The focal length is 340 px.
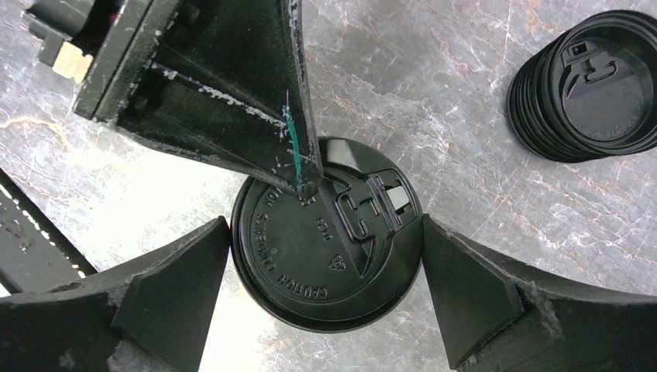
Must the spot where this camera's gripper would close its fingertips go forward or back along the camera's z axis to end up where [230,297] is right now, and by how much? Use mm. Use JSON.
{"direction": "forward", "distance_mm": 107}

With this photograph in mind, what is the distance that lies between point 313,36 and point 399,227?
0.188 metres

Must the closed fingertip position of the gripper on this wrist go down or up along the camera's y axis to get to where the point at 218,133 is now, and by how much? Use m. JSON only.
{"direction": "up", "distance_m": 0.035}

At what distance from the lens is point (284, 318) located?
0.140 m

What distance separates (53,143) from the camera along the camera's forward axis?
0.251 metres

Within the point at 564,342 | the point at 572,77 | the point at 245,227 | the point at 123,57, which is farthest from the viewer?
the point at 572,77

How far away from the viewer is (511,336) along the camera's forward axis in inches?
3.00

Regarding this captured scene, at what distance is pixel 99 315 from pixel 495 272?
0.090m

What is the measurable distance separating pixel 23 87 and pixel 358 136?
10.08 inches

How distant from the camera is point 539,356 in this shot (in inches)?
2.62

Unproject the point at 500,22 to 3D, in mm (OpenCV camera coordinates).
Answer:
(144, -136, 274)

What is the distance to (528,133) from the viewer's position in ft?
0.800

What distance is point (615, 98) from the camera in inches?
8.83

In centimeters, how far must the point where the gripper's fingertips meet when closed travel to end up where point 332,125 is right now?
13.2

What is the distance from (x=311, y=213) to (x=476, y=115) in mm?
196

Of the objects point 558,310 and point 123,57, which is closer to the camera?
point 558,310

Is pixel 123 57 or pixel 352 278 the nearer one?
pixel 123 57

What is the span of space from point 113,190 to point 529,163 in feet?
1.085

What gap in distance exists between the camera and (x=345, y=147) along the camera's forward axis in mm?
147

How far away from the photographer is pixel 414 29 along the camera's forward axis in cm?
27.0

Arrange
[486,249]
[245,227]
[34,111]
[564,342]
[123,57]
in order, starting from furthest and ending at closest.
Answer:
[34,111] → [245,227] → [486,249] → [123,57] → [564,342]

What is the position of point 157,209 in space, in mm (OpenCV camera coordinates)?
(-129, 17, 255)

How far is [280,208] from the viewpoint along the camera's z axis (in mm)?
140

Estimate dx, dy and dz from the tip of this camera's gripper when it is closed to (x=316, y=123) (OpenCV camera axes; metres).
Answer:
(-0.007, -0.067, 0.114)

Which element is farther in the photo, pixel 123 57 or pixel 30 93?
pixel 30 93

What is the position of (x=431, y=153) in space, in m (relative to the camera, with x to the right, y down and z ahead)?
(0.084, -0.027, 0.269)
